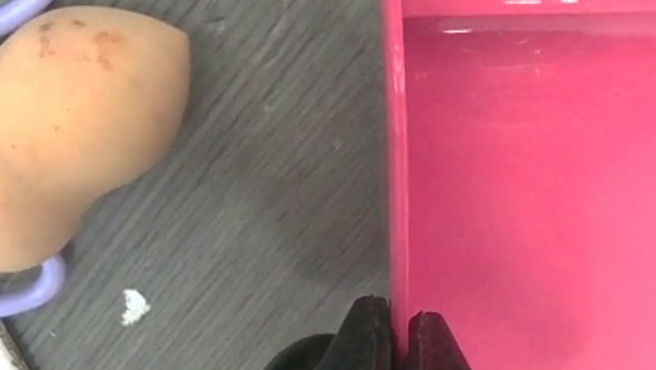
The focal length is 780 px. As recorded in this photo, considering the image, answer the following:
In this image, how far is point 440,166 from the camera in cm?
15.2

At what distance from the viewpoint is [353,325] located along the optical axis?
127mm

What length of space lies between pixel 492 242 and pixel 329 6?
6.1 centimetres

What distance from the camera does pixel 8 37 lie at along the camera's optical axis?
0.158m

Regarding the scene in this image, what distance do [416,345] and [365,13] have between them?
0.274 ft

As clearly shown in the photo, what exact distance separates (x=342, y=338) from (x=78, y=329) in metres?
0.099

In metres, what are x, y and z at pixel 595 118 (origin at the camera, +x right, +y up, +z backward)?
(0.051, 0.013, -0.146)

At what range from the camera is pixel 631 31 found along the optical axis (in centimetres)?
13.7

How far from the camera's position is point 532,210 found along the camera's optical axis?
0.156m

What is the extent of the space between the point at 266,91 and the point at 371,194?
0.124 ft

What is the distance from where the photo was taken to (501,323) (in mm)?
170

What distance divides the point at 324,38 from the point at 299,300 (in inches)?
2.75

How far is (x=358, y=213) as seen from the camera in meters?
0.196

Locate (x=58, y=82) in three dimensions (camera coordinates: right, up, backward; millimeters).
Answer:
(-44, 17, -137)

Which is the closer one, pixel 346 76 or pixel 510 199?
pixel 510 199

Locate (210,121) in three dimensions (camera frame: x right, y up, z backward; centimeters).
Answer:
(-2.5, 1.4, -17.7)

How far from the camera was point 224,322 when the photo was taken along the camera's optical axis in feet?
0.666

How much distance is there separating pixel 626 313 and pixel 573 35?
0.217 feet

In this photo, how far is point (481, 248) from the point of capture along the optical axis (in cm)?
16.1
